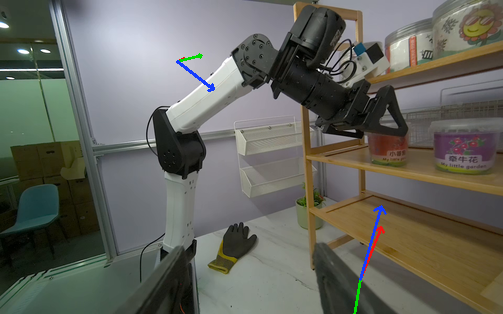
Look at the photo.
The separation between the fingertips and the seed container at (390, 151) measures 33.4 cm.
